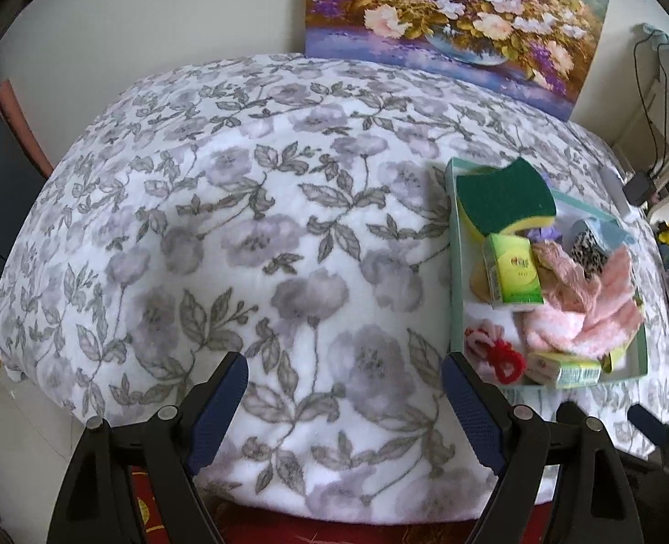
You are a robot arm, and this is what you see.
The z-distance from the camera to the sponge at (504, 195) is 229mm.
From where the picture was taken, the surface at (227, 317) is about 224mm away.
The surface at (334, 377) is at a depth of 204mm.
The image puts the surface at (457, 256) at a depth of 225mm.
